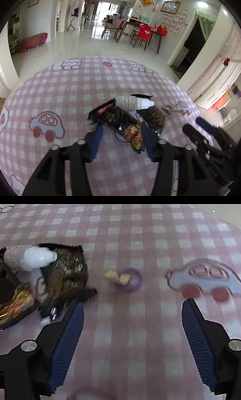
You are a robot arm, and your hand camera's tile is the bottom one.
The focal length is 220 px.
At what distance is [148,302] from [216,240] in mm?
99

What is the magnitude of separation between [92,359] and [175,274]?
0.313ft

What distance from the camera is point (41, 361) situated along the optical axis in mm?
77

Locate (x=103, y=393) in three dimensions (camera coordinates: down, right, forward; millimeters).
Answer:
(59, -11, 131)

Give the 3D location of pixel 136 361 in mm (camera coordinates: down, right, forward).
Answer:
(40, 10, 142)

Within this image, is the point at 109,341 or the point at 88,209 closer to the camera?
the point at 109,341

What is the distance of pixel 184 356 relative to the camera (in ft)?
0.458

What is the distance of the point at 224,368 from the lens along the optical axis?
7.1 centimetres

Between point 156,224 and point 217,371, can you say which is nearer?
point 217,371

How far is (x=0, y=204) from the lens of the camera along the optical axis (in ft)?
0.947

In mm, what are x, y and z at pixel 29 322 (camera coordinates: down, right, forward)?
(19, -72, 167)

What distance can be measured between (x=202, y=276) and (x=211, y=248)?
38 mm

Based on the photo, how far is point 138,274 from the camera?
0.184m

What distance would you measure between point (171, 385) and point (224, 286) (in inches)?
3.57

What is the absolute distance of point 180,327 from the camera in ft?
0.498

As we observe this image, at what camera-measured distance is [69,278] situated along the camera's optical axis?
0.173 metres

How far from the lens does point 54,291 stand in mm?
167

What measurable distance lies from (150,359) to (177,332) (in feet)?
0.090

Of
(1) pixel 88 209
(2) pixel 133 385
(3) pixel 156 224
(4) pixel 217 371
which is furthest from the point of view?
(1) pixel 88 209

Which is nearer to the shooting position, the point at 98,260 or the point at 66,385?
the point at 66,385

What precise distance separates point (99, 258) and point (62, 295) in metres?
0.055

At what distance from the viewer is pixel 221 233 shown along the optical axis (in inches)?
7.93

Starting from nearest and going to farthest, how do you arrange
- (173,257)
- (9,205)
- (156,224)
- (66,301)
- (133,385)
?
(133,385) < (66,301) < (173,257) < (156,224) < (9,205)
